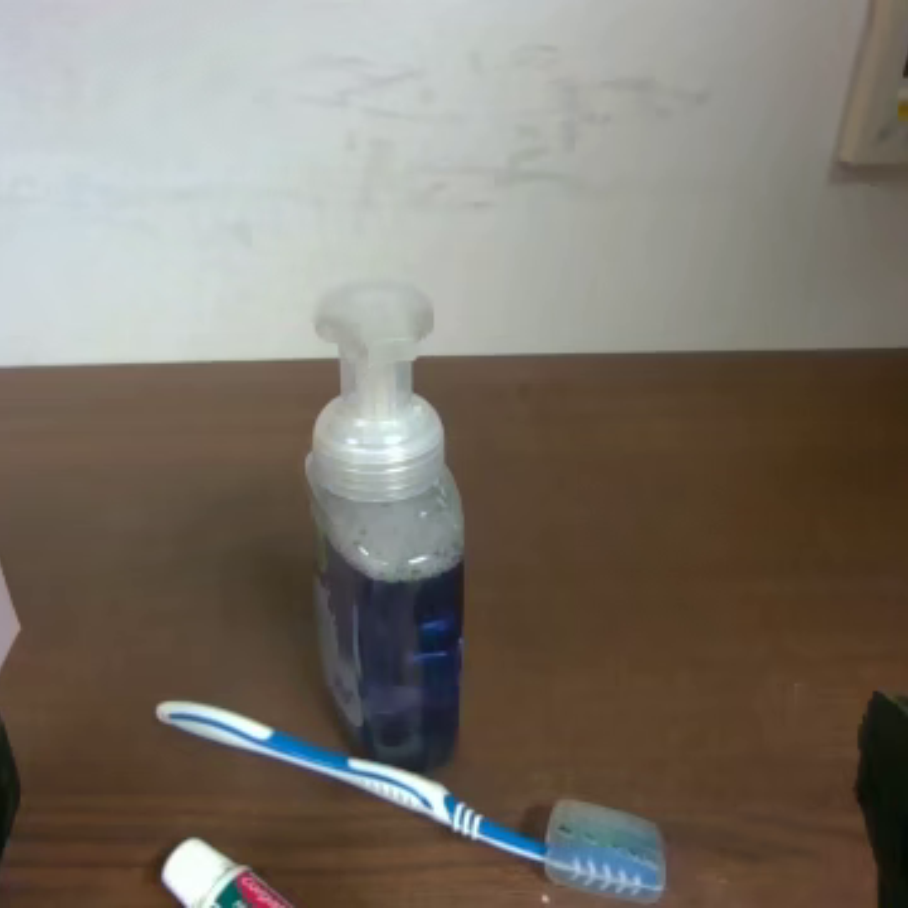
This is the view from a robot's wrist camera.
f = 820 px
In the photo, the blue toothbrush is found to the right of the gripper.
To line the gripper up with the blue toothbrush in its own frame, it must move 145 mm down.
To be level with the blue toothbrush, the gripper must still advance 104 mm.
